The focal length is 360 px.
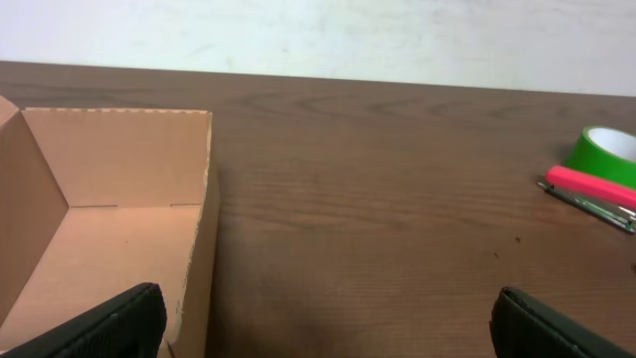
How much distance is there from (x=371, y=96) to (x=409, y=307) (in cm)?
37.9

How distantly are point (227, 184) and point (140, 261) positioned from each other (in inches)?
4.51

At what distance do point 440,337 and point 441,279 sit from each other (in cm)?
5.4

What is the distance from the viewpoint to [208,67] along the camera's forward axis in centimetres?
59.2

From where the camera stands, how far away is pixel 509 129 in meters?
0.530

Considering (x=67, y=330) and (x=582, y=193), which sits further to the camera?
(x=582, y=193)

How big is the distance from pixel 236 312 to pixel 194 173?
125mm

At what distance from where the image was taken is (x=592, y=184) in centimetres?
37.2

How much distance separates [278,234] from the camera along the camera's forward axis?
323 millimetres

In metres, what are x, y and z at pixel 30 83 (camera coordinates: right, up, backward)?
(-0.405, 0.134, -0.506)

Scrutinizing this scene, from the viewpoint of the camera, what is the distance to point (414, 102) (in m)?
0.571

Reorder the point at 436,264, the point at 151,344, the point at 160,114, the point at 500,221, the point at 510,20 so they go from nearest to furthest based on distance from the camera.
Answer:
the point at 151,344 → the point at 160,114 → the point at 436,264 → the point at 500,221 → the point at 510,20

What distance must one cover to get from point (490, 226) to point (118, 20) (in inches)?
23.03

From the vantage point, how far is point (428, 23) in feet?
1.898

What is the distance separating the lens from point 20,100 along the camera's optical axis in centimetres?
46.9

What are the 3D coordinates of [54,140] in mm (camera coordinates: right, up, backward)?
(-206, 30, -281)

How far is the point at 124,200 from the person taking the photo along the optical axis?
325 mm

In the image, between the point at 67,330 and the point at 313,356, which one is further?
the point at 313,356

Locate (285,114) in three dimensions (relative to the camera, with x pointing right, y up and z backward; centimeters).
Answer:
(-4.6, 9.1, -50.1)

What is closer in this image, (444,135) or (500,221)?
(500,221)

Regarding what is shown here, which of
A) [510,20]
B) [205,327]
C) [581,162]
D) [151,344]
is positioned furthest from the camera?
[510,20]

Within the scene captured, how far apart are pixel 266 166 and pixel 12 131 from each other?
8.52 inches

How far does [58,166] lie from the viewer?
29.5 centimetres
